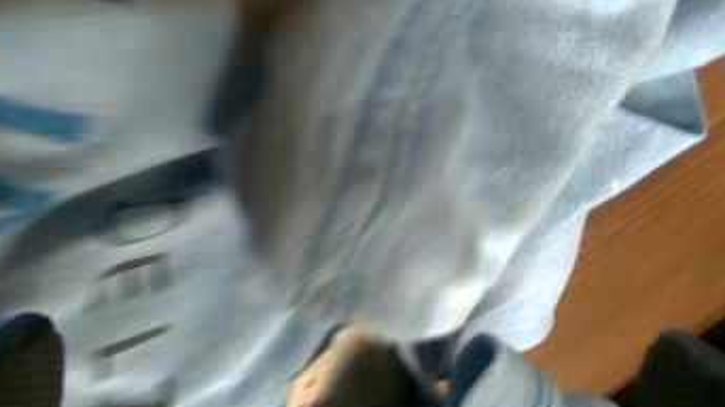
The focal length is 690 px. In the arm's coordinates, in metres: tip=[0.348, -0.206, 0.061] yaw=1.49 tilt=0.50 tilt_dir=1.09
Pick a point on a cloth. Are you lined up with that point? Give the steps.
Cloth: pixel (30, 136)
Where the gripper would land: (291, 250)
Offset right in the picture ≈ -0.032 m
Offset up in the picture ≈ 0.020 m
Picture right, in the arm's axes = (cos(yaw), sin(yaw)) = (cos(1.49), sin(1.49)) = (0.081, 0.997)
Picture up, in the arm's axes = (-sin(yaw), cos(yaw)) = (-0.997, 0.081)
Move = offset right * picture right + offset up * picture up = -0.032 * (0.081, 0.997) + 0.020 * (-0.997, 0.081) = (-0.023, -0.030) m
New position = tip + move = (0.348, -0.206) + (-0.023, -0.030) = (0.325, -0.236) m
Distance to move = sqrt((-0.023)^2 + (-0.030)^2) = 0.038 m
Lined up (within 0.02 m)? 0.038 >= 0.02, so no
